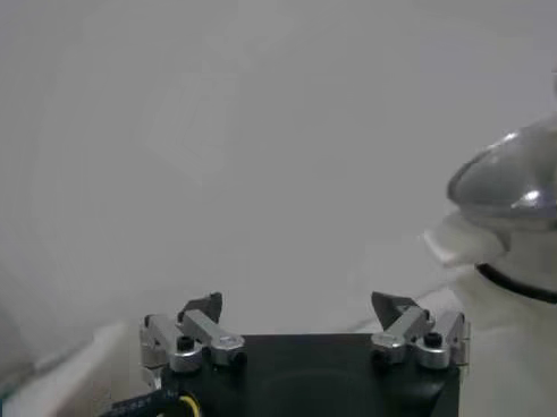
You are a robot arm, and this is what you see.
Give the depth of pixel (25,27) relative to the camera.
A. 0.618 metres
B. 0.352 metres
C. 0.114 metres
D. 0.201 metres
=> A
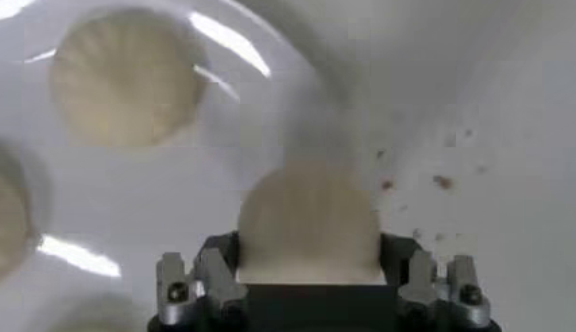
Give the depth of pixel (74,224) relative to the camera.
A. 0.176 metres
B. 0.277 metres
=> B
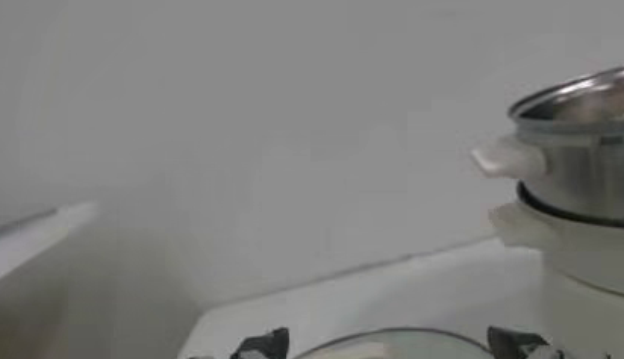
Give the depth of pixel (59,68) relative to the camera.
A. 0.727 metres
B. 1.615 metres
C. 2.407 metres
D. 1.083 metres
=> A
